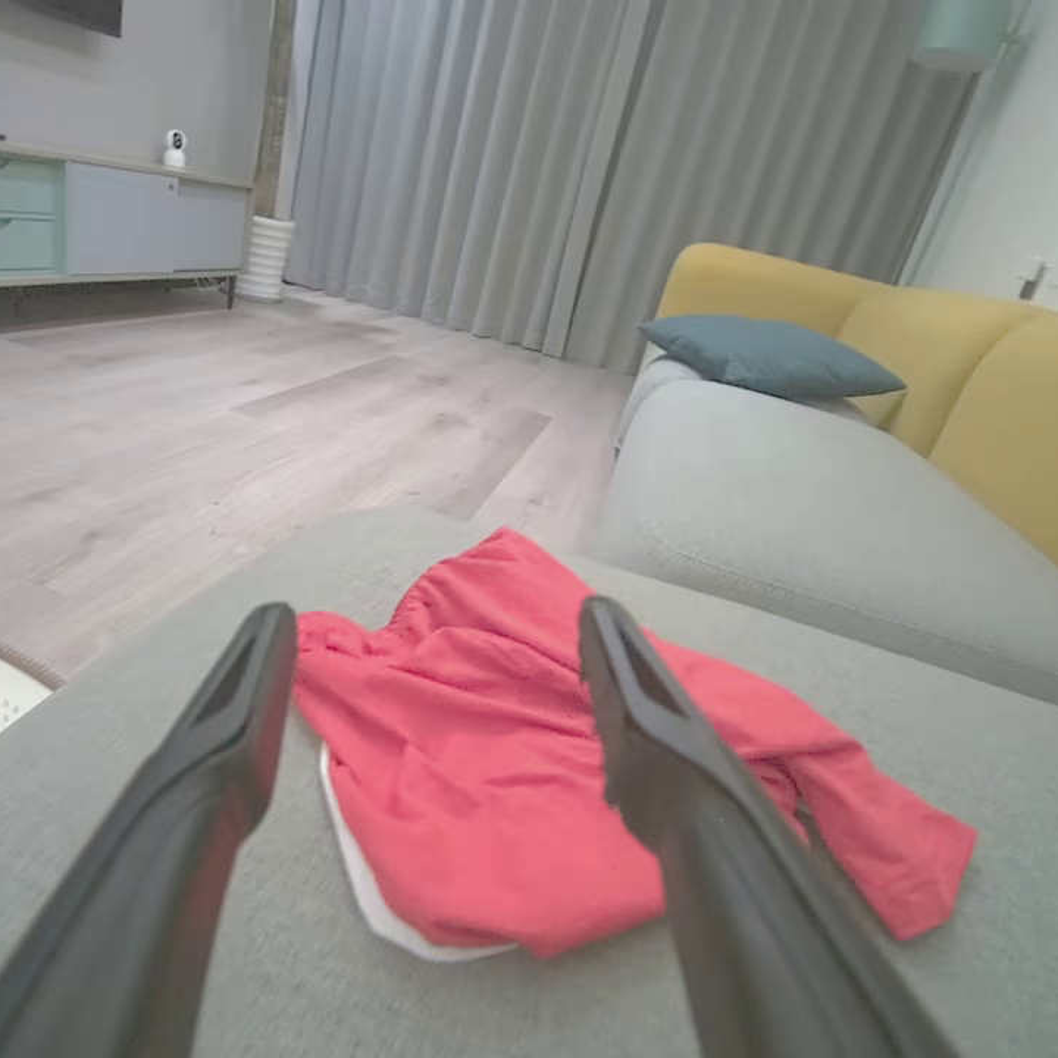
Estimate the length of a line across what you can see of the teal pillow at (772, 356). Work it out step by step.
True size ≈ 63.9 cm
Edges: (643, 324), (901, 389)
Apparent size = √((901 - 643)² + (389 - 324)²) = 266 px
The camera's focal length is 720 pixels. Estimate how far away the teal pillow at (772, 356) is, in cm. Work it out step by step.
Depth = focal length · true size / apparent size = 720 · 63.9 / 266 = 173.0 cm
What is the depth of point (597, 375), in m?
3.482
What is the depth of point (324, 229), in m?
3.894
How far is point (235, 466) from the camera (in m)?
1.534
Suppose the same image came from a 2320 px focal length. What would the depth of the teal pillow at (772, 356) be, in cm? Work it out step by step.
Depth = focal length · true size / apparent size = 2320 · 63.9 / 266 = 557.3 cm
